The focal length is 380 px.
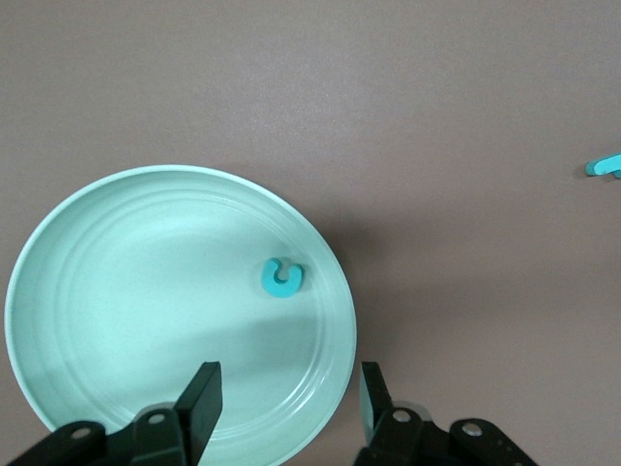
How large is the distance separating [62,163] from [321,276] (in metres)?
0.168

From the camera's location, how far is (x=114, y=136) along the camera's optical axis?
0.220 meters

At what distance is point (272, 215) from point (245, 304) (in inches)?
2.38

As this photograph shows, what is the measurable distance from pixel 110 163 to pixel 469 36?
224 mm

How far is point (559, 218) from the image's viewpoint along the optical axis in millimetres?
238

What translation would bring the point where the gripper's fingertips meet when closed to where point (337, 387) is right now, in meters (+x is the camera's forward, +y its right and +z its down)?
(0.060, 0.024, 0.028)

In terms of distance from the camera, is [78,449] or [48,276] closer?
[78,449]

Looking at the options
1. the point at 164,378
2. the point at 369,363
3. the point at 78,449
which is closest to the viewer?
the point at 78,449

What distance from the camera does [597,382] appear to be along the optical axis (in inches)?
10.18

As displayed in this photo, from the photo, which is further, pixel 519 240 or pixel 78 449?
pixel 519 240

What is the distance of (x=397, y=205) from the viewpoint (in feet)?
0.762

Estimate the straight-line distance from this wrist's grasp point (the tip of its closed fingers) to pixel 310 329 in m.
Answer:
0.071

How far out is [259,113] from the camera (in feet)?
0.722

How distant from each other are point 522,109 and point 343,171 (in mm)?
115

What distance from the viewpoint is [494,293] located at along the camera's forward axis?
245mm

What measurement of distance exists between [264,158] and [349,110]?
5.8 centimetres

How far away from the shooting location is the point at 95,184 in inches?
7.83

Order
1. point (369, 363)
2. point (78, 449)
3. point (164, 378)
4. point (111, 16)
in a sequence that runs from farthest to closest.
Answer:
point (164, 378) → point (111, 16) → point (369, 363) → point (78, 449)

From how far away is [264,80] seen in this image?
0.712ft

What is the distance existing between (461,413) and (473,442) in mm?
184

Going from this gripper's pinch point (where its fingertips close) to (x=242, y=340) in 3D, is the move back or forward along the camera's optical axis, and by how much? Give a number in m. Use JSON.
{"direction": "forward", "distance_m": 0.073}

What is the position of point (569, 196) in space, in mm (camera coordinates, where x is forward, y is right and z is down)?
(235, 161, -26)

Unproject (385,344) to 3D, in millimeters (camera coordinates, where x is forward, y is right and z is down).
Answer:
(248, 48, 71)

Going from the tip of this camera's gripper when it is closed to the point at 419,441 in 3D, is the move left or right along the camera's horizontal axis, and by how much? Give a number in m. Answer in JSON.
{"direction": "right", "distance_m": 0.040}

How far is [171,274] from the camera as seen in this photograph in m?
0.228

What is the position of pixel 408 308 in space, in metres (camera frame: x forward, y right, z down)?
(0.244, 0.061, 0.046)
